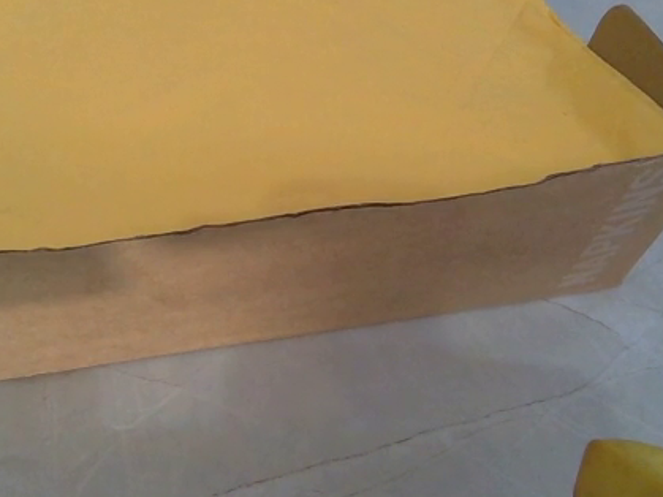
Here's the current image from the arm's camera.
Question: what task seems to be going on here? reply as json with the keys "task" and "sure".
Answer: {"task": "possibly reaching toward an open cardboard box with yellow material in it", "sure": false}

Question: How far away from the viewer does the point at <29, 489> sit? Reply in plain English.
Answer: It's about 13.6 cm away.

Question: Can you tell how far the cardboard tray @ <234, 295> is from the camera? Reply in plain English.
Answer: 13.9 cm, roughly.

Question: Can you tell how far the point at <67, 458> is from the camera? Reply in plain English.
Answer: 14.2 cm from the camera.

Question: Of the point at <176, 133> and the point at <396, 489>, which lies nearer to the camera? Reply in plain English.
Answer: The point at <396, 489> is closest.

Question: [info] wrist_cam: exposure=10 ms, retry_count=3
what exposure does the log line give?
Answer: 10 ms

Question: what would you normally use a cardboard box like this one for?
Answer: it's normally used for holding, storing or shipping things.

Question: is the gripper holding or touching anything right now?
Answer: it doesn't look like it's holding anything, though only a bit of yellow that may be a fingertip shows in the bottom right corner.

